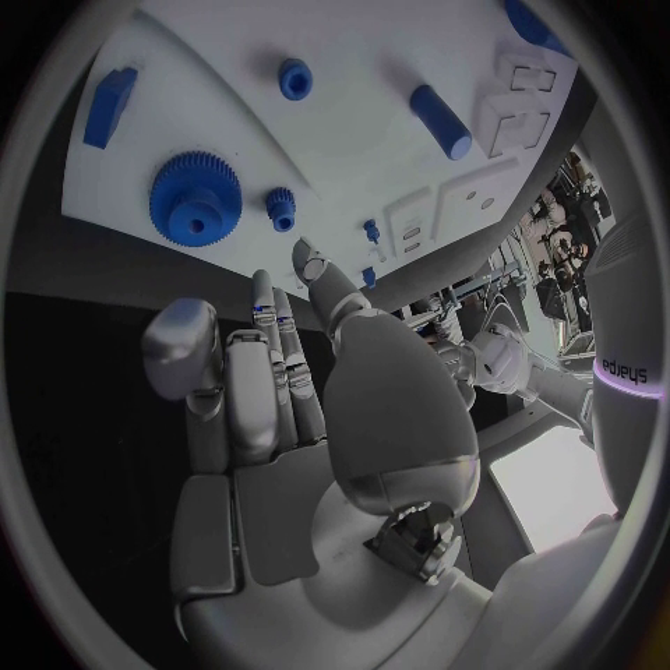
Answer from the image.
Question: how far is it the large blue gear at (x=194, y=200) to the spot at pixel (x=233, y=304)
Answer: 19.7 cm

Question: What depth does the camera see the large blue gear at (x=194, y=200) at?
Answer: 7.6 cm

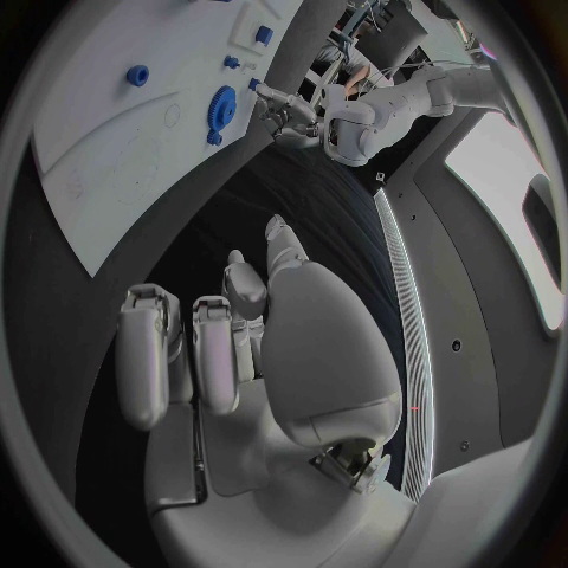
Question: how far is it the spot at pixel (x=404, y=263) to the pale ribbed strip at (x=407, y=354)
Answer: 85.9 cm

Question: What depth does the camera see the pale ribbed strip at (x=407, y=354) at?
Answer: 107.6 cm

